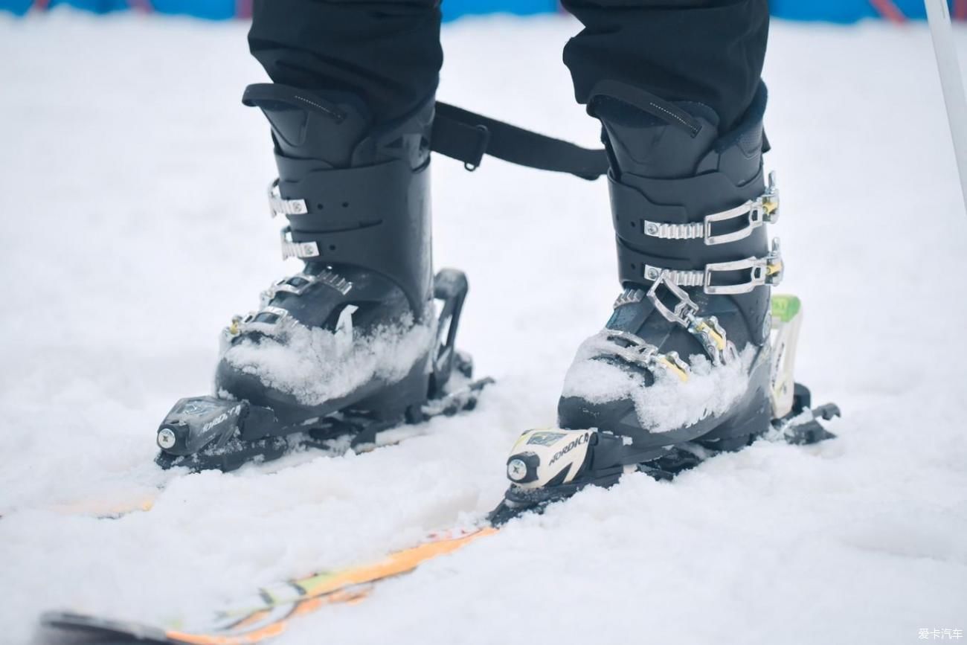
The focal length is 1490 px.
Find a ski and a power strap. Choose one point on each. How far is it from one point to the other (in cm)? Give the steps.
Ski: pixel (294, 443), depth ≈ 131.2 cm
Power strap: pixel (509, 144), depth ≈ 144.4 cm
Offset in the image plane ≈ 33.8 cm
Depth offset = 144.4 - 131.2 = 13.2 cm
Straight-line distance = √(offset in the image plane² + depth offset²) = √(33.8² + 13.2²) = 36.3 cm
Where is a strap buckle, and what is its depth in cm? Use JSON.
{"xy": [705, 226], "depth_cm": 125.5}
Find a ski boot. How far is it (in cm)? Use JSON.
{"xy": [676, 312], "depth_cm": 126.0}
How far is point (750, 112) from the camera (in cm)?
126.7
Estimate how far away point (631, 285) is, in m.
1.306
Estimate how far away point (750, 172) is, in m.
1.278
